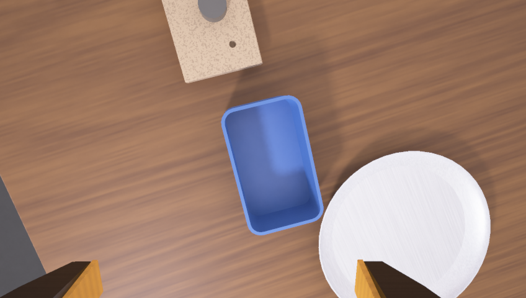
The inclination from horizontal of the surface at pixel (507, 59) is 0 deg.
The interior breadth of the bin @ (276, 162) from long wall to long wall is 0.048 metres.
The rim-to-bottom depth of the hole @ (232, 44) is 0.005 metres.
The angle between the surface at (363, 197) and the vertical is 90 deg.
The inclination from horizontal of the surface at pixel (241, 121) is 0 deg.
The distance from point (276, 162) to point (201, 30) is 0.106 metres.
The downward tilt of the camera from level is 80 deg.
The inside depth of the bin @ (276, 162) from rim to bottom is 0.031 metres.
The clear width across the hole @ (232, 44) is 0.005 metres.
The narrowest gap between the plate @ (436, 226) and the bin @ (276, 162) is 0.009 metres.
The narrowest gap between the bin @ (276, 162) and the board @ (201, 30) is 0.024 metres.
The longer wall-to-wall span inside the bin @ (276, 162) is 0.082 metres.
